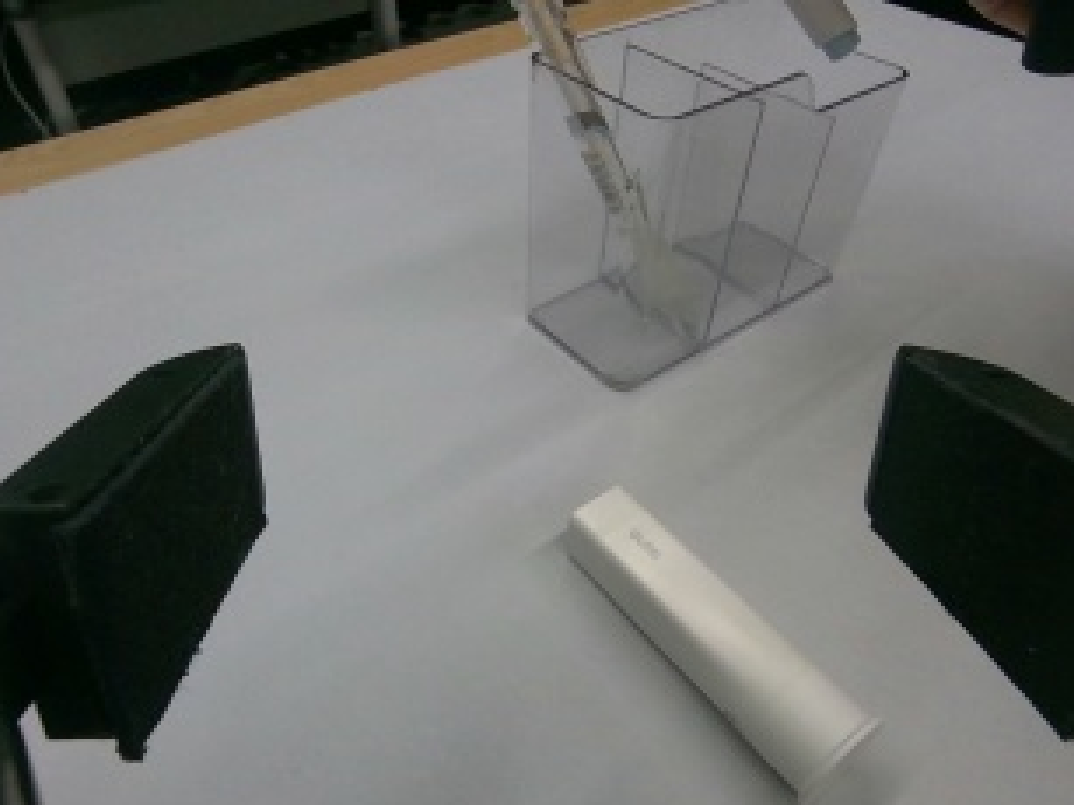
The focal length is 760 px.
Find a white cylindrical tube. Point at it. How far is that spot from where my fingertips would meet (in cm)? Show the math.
Where the fingertips would meet: pixel (578, 433), depth ≈ 11.2 cm
White cylindrical tube: pixel (781, 701), depth ≈ 17.4 cm
Ahead = object depth − fingertip depth = 17.4 − 11.2 = 6.2 cm
Right of the fingertips ≈ 5.2 cm
Down from the fingertips ≈ 6.3 cm
Distance = √(ahead² + right² + down²) = √(6.2² + 5.2² + 6.3²) = 10.3 cm
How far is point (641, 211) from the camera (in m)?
0.227
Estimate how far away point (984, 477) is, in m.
0.076
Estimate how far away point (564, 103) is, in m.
0.230
